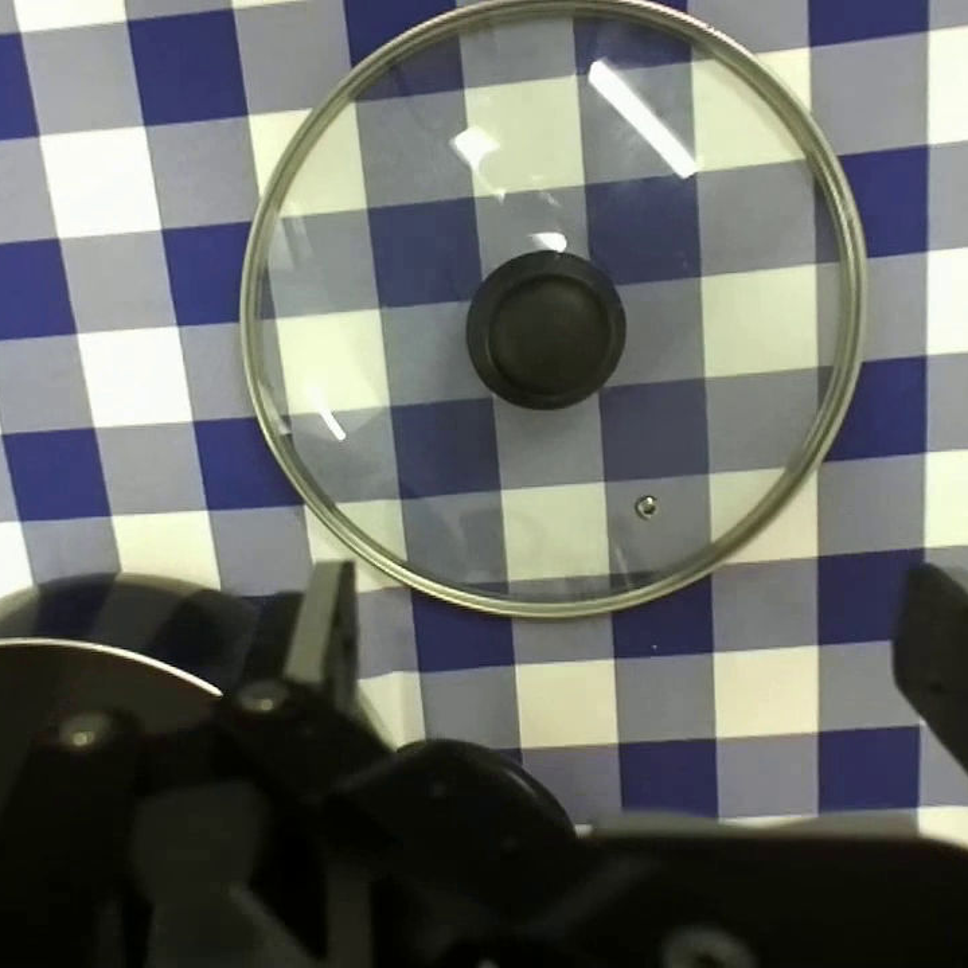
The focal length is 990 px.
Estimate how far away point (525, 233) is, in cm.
39.6
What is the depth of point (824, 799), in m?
0.445
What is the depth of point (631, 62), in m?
0.376
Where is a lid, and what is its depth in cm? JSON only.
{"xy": [551, 300], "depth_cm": 34.5}
